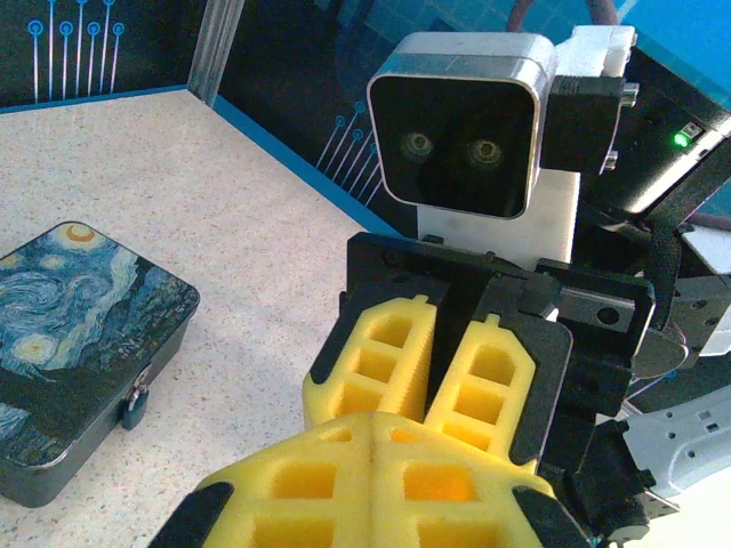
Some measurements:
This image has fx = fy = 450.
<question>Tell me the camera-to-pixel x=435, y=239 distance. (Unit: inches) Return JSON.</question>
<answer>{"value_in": 6.2}</answer>
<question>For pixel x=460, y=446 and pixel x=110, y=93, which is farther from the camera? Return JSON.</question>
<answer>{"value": "pixel x=110, y=93"}</answer>
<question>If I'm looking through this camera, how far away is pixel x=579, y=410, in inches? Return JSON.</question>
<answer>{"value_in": 5.6}</answer>
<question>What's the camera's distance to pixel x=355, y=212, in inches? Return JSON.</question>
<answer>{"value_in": 29.6}</answer>
